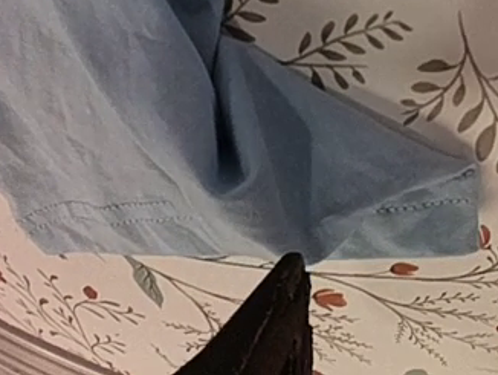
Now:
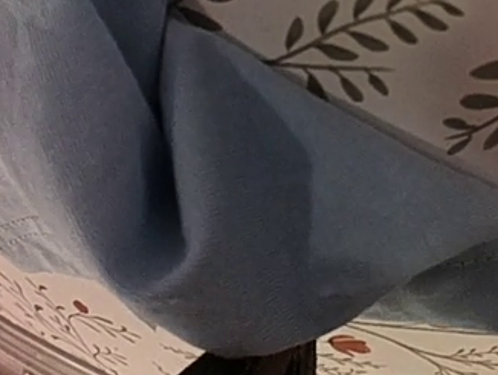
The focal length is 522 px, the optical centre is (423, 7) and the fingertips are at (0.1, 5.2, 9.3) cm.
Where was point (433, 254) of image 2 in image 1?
[394, 195]
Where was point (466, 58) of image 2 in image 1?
[414, 58]
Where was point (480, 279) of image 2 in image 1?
[427, 217]
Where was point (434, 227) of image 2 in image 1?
[393, 177]
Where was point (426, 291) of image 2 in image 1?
[390, 228]
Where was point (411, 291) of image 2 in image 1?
[380, 231]
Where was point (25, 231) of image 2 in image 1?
[55, 216]
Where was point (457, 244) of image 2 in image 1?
[410, 188]
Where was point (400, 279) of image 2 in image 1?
[375, 211]
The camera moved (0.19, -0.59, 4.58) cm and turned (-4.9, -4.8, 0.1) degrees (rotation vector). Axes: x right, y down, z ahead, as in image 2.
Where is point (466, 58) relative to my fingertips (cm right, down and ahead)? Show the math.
In image 1: (414, 58)
Lens distortion: small
Corrected for the turn = (414, 58) rotated by (4.9, 4.8, -0.1) degrees = (458, 13)
Disparity in y = 13 − 58 = -45 px
Pixels from centre = 13 − 7 = 6 px
Depth = (focal length × move down − pixels from centre × move ahead) / disparity = (522 × (-0.59) − 6 × 4.58) / (-45) = (-307.98 − 27.48) / (-45) = -335.46 / (-45) = 7.5 cm
Right of the camera = (x − centre x) × depth / focal length = (466 − 423) × 7.5 / 522 = 0.6 cm
Down from the camera = (y − centre y) × depth / focal length = (58 − 7) × 7.5 / 522 = 0.7 cm
Offset = (right, down, depth) − fingertips = (0.6, 0.7, 7.5) − (0.1, 5.2, 9.3) = (0.5, -4.5, -1.8) cm
Is that point where the fingertips would close? no
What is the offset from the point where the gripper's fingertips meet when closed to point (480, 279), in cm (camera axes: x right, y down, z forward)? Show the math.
In image 1: (427, 217)
Lens distortion: too large to triangulate
Estimated depth ≈ 8.7 cm
Right of the camera ≈ 1.0 cm
Down from the camera ≈ 5.0 cm
Offset = (right, down, depth) − fingertips = (1.0, 5.0, 8.7) − (0.1, 5.2, 9.3) = (0.9, -0.2, -0.6) cm
Is that point where the fingertips would close? yes
